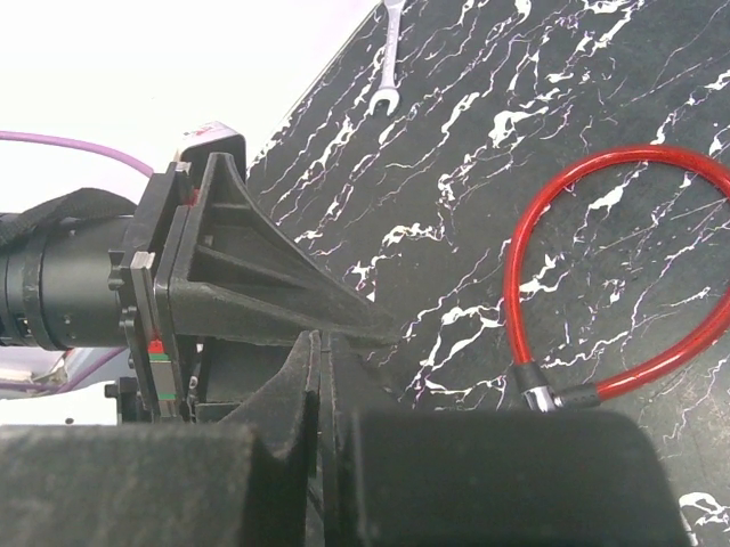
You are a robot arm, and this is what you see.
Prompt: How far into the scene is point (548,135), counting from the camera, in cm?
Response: ~46.7 cm.

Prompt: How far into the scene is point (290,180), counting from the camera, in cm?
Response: ~60.8 cm.

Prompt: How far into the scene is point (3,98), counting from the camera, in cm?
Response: ~48.7 cm.

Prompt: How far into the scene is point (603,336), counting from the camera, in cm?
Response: ~39.4 cm.

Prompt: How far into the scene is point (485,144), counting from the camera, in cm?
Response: ~49.4 cm.

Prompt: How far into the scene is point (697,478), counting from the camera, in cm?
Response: ~34.2 cm.

